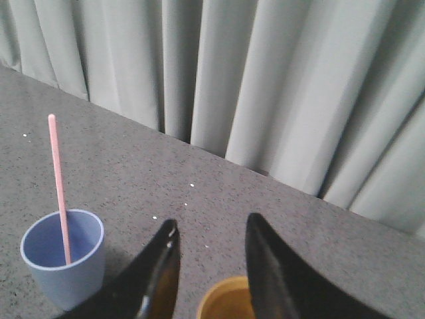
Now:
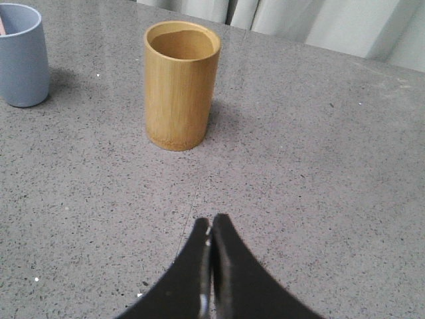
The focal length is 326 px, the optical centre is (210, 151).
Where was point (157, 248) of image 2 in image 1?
out of view
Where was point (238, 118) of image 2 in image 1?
out of view
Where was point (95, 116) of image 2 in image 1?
out of view
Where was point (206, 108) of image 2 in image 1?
out of view
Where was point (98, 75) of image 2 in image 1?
hidden
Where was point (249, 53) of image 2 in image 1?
[342, 253]
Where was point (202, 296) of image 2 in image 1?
on the gripper
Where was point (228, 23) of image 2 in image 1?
[320, 197]
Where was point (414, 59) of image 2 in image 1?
out of view
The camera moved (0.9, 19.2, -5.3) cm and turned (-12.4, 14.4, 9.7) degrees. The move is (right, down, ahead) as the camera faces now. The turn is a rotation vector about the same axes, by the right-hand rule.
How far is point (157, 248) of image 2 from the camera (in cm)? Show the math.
In image 1: out of view, so can't triangulate
Estimated depth ≈ 31.5 cm
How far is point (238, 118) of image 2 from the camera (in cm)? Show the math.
In image 1: out of view, so can't triangulate
Estimated depth ≈ 46.6 cm
